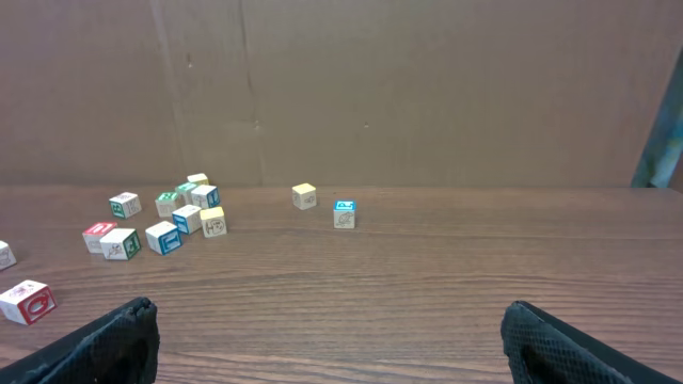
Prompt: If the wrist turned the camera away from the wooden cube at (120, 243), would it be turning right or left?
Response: right

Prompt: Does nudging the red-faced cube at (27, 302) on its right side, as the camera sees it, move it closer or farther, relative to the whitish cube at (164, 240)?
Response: farther

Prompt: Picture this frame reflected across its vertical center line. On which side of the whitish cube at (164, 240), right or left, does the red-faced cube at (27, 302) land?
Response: right

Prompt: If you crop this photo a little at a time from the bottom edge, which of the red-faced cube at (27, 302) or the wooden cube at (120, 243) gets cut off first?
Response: the red-faced cube

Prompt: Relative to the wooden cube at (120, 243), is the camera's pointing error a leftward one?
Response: no

